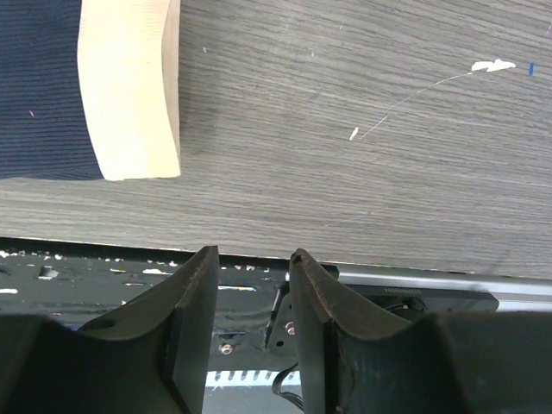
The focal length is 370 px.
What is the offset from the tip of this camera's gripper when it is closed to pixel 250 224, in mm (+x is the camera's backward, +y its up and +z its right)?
(-94, 8, -7)

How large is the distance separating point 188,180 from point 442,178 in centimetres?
17.0

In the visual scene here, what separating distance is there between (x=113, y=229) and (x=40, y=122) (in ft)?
0.248

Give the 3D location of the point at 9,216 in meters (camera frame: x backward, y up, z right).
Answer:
(-0.204, -0.005, -0.152)

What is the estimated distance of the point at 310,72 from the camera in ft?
0.665

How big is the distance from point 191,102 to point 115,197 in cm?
7.2

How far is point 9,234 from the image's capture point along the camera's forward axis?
20.9 centimetres

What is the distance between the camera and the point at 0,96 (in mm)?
165

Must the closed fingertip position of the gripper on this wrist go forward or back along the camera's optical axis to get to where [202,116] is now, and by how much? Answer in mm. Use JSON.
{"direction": "forward", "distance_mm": 53}

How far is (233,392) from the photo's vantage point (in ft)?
1.045

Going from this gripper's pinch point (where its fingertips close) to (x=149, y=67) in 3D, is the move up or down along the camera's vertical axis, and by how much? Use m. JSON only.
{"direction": "up", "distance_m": 0.075}

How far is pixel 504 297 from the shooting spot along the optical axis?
0.339m

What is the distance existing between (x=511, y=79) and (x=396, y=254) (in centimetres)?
13.5

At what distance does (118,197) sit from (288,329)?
161 mm

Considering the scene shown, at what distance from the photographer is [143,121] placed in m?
0.155

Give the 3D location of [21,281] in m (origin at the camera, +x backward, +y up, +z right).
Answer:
(-0.225, -0.047, -0.160)

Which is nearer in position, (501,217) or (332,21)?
(332,21)

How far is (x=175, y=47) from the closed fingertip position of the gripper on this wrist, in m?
0.094

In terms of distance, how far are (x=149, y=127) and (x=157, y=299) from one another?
0.297ft

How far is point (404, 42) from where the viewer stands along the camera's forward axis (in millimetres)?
207

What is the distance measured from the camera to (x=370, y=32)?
0.655 feet

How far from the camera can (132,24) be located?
0.466 feet

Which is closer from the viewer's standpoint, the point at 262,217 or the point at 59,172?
the point at 59,172

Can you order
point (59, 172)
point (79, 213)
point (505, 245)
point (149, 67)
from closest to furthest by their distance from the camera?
point (149, 67) < point (59, 172) < point (79, 213) < point (505, 245)

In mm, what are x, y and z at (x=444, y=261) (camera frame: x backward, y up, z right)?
(-300, -44, 133)

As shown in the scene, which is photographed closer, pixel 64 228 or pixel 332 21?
pixel 332 21

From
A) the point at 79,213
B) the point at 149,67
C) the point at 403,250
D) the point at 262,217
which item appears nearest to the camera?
the point at 149,67
